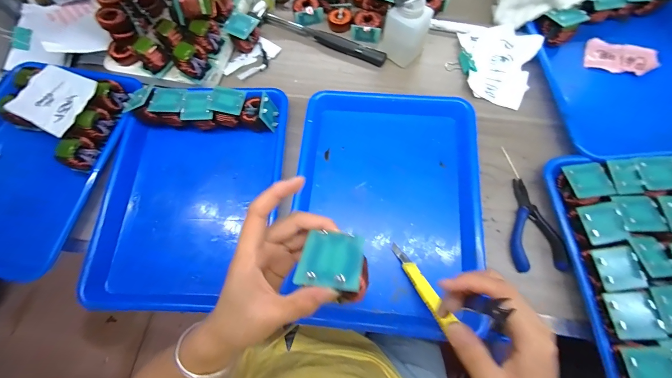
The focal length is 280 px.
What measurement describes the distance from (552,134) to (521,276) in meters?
0.218

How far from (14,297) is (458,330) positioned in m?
1.723

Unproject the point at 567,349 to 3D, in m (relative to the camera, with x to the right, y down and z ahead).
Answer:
(0.455, 0.315, 0.554)

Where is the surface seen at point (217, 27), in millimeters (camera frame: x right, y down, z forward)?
(-195, -268, 467)

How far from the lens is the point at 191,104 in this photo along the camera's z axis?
1.384 feet

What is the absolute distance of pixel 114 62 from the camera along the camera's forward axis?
489 mm

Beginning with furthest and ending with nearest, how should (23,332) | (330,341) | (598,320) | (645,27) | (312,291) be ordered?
(23,332), (645,27), (330,341), (598,320), (312,291)

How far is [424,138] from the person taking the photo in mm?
428

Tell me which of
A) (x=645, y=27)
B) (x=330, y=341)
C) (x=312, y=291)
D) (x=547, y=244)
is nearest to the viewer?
(x=312, y=291)

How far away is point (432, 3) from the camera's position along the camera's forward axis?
0.510 m

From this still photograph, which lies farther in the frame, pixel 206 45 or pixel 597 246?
pixel 206 45

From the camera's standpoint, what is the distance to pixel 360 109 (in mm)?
445

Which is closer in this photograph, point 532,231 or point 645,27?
point 532,231

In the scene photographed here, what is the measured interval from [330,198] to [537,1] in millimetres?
466

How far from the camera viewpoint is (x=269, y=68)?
499 mm

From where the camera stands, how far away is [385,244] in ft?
1.264

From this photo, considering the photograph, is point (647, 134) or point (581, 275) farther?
point (647, 134)

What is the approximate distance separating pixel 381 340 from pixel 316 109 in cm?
41.7

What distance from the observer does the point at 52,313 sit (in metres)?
1.226

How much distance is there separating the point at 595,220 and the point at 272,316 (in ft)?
1.258

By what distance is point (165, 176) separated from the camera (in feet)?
1.465

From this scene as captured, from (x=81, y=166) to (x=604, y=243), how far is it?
70.6 centimetres

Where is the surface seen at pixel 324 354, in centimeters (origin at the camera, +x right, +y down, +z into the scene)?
(-1.7, 23.6, 40.3)
